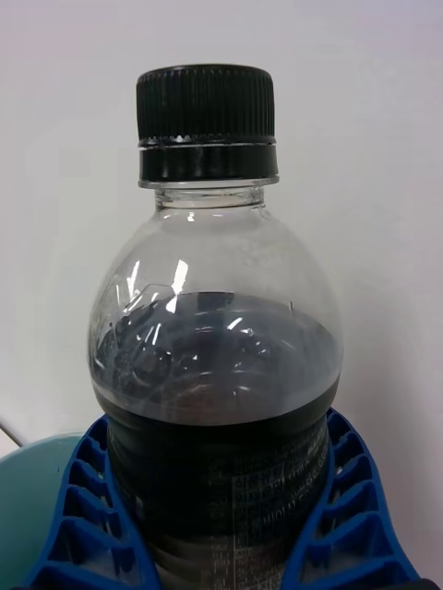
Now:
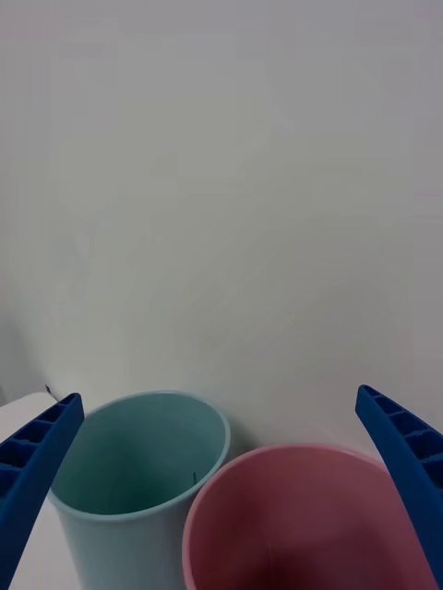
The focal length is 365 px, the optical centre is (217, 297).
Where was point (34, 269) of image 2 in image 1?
out of view
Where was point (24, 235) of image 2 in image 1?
out of view
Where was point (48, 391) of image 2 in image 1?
out of view
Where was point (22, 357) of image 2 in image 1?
out of view
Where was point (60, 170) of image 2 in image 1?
out of view
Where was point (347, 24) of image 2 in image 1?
out of view
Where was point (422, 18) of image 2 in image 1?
out of view
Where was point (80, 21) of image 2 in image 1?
out of view
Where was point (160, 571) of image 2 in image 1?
out of view
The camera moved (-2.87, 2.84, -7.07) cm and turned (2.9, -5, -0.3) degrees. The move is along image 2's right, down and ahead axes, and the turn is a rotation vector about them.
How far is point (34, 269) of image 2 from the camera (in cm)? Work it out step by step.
In image 1: out of view, so can't triangulate
Depth by eye: about 70.0 cm
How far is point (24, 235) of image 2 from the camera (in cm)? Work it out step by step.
In image 1: out of view, so can't triangulate
Depth by eye: about 68.8 cm
